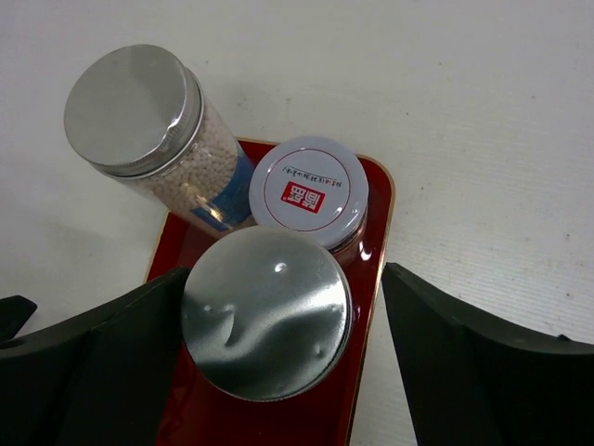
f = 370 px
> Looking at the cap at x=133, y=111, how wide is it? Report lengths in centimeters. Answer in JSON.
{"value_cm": 6}
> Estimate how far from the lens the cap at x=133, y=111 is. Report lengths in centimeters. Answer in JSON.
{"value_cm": 15}
